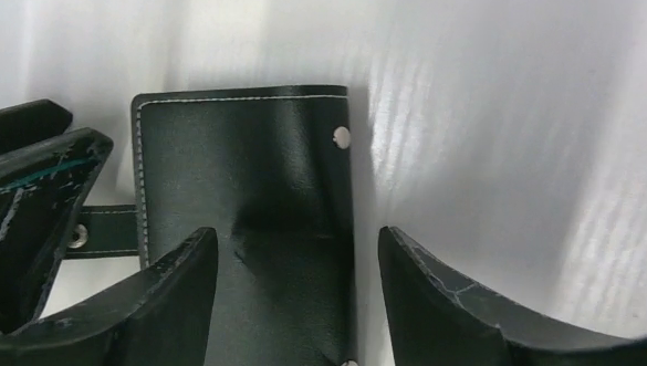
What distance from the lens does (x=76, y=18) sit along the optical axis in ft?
0.643

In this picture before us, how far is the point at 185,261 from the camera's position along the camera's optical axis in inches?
4.33

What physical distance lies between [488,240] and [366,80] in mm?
60

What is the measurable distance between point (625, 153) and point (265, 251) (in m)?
0.104

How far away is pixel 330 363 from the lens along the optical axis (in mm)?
154

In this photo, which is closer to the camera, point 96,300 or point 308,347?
point 96,300

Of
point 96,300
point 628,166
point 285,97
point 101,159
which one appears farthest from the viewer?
point 101,159

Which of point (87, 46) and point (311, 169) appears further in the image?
point (87, 46)

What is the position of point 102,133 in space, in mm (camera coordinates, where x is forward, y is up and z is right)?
(181, 19, -86)

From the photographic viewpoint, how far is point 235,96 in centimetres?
15.1

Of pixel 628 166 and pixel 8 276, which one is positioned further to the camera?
pixel 8 276

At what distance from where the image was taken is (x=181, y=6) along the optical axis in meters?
0.173

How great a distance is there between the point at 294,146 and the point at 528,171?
6.7 centimetres

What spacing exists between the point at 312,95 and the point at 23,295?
127 mm

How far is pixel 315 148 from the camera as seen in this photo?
5.73 inches

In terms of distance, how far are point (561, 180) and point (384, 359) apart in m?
0.079

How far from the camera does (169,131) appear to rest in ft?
0.524

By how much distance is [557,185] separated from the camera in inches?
5.17

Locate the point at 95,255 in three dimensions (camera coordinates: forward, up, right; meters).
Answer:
(0.193, -0.030, -0.094)

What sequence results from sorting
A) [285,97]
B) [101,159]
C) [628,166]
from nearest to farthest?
[628,166]
[285,97]
[101,159]

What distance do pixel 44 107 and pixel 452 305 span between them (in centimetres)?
18.2

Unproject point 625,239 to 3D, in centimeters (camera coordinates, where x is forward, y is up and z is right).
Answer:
(12.7, -1.5, 7.8)

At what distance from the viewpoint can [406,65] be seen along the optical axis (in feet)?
0.471
